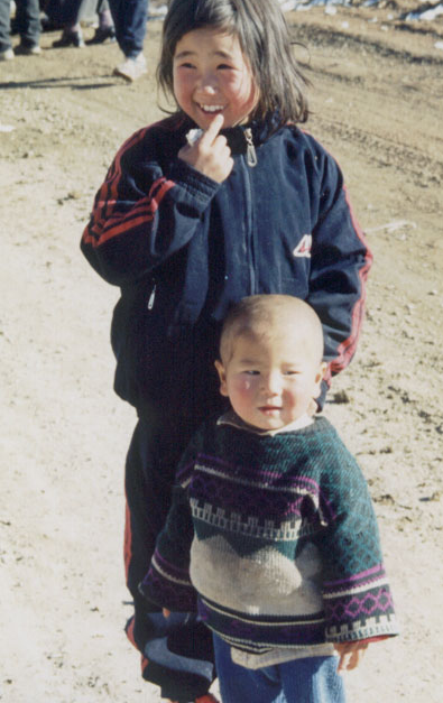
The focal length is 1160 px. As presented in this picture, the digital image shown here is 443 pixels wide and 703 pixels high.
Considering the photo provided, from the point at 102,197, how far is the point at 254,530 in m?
0.73

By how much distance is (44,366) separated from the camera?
444 cm

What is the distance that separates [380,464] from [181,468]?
1.67 metres

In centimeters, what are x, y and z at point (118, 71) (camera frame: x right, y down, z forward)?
(-76, -205, 843)

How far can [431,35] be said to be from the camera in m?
9.03

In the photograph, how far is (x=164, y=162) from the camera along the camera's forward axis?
2.33 metres

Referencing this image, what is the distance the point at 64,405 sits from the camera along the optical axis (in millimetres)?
4186

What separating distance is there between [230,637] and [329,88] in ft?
20.7

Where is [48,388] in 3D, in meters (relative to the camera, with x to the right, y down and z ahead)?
(-0.64, 0.14, 4.29)

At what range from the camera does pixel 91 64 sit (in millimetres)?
9054

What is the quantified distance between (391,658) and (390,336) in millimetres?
1976

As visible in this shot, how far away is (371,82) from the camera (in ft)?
26.7

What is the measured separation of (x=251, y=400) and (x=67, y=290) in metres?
3.04

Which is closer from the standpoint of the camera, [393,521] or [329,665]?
[329,665]

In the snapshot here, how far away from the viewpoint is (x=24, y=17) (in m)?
9.24

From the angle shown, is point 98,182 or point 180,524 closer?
point 180,524

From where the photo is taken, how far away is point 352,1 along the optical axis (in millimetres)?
10335

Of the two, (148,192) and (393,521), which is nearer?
(148,192)

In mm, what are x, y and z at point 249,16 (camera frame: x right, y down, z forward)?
(54, -652, 2238)

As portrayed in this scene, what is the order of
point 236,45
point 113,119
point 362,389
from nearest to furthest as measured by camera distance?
point 236,45
point 362,389
point 113,119

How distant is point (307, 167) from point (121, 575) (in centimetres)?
146

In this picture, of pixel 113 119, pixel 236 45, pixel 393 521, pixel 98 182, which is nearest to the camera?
pixel 236 45

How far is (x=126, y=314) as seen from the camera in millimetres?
2400
